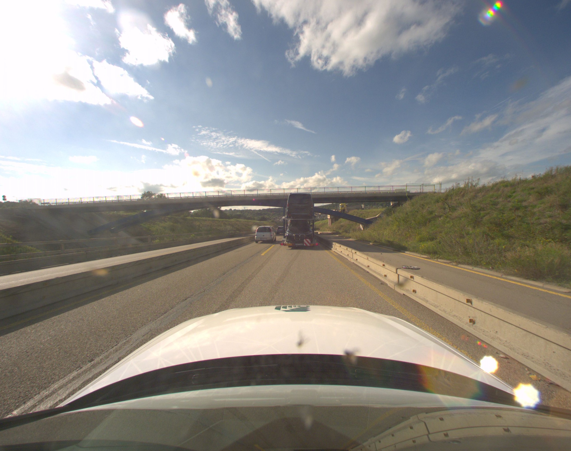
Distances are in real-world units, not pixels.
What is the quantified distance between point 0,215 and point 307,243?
195 ft

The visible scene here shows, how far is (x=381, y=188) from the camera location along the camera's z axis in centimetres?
3881

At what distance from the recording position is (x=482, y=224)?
417 inches

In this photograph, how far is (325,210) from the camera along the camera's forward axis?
41.8 metres

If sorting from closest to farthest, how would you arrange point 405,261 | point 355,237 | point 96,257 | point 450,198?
point 405,261 < point 96,257 < point 450,198 < point 355,237

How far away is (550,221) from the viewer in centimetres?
922

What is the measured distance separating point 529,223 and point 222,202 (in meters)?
41.1

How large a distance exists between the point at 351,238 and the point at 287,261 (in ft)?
54.4

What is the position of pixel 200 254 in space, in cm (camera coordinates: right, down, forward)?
(-454, 150, 1086)

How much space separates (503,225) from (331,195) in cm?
2863

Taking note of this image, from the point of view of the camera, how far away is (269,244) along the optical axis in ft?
58.0

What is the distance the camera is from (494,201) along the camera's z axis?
560 inches

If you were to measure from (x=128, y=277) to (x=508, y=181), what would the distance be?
2397 centimetres

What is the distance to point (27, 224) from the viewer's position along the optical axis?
38325mm

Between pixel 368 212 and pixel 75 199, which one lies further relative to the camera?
pixel 368 212

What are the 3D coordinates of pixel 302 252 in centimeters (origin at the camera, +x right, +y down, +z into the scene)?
(76, 161, 1216)

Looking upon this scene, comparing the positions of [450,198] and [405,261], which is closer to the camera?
[405,261]

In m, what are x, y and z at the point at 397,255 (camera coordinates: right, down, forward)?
(5.42, 1.53, 10.68)

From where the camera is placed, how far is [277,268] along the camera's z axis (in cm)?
767

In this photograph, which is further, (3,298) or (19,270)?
(19,270)

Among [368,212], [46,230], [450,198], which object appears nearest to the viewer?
[450,198]

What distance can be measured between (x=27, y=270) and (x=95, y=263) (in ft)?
8.07

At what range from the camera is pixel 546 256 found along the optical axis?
5453 millimetres
